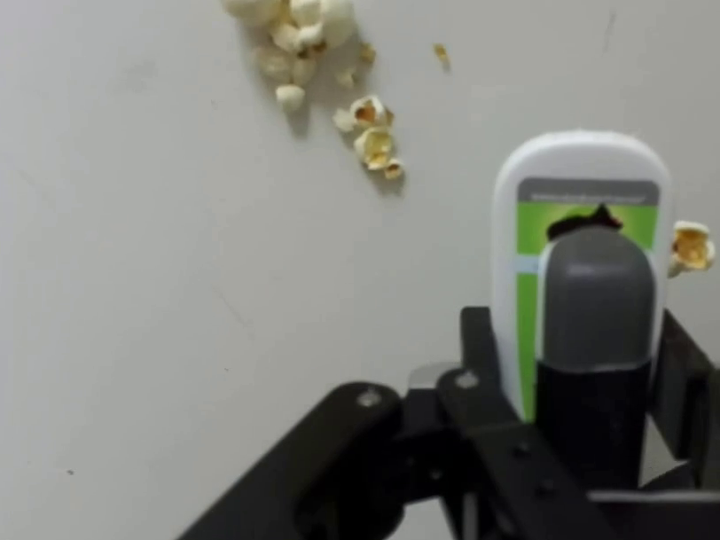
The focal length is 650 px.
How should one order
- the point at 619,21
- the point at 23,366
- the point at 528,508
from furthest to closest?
the point at 23,366 > the point at 619,21 > the point at 528,508

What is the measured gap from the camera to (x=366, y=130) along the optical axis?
0.19 metres

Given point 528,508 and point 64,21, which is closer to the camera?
point 528,508

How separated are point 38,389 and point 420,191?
0.458 ft

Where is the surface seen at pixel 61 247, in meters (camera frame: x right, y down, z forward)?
(-0.088, -0.006, 0.207)

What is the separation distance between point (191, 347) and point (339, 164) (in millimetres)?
77

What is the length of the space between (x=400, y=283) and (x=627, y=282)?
3.61 inches

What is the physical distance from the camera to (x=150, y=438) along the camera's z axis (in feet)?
0.76

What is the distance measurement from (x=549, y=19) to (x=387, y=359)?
11.5cm

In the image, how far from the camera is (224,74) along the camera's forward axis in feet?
0.61

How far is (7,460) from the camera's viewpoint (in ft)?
0.77

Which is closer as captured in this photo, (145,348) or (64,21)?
(64,21)

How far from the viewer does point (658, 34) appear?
0.18 metres

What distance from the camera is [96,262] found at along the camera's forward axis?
0.682 ft

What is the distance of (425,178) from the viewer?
0.19 m

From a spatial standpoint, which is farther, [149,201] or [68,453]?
[68,453]

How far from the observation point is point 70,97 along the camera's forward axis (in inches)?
7.50

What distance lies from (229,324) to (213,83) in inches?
2.90

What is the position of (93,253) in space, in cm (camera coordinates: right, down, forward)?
(-7.9, -0.5, 20.7)

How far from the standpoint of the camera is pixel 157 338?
0.711 feet

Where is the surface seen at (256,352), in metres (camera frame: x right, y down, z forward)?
(-0.033, 0.027, 0.217)

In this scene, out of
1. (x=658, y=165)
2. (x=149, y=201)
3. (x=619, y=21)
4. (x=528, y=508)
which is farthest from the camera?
(x=149, y=201)

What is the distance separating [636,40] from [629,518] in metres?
0.14
